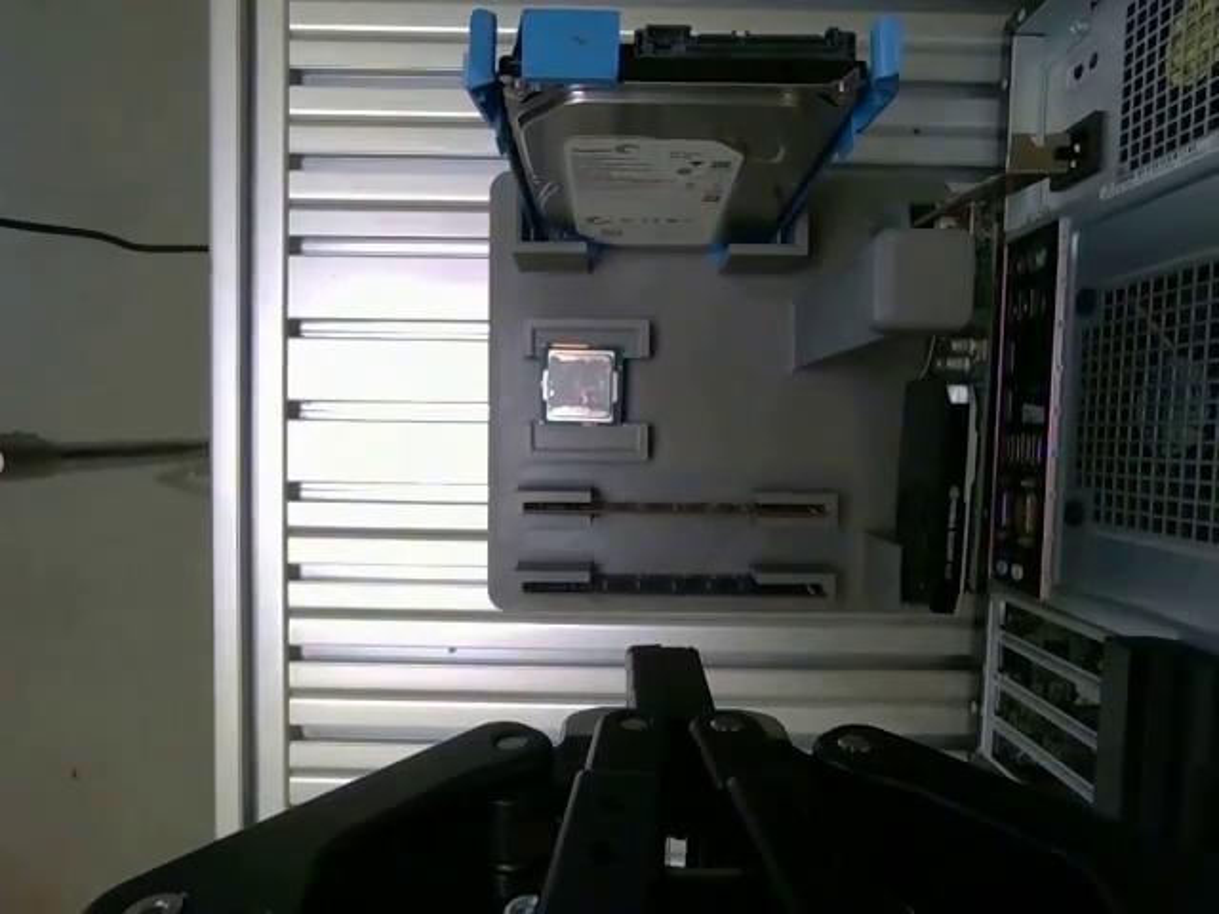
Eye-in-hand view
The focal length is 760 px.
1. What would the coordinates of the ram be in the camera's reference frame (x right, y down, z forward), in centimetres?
(3.1, 5.3, 35.5)
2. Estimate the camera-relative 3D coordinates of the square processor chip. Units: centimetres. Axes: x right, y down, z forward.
(-1.4, -3.6, 34.1)
